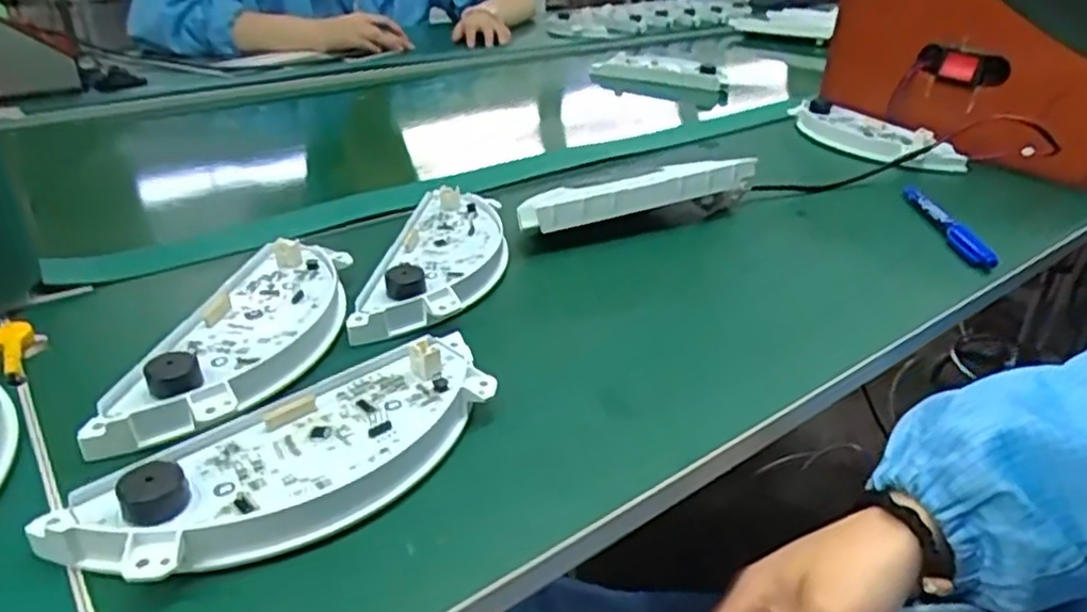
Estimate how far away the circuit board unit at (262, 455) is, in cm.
28.3
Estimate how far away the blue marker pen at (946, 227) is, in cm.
52.1
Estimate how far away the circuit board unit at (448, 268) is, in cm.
43.2
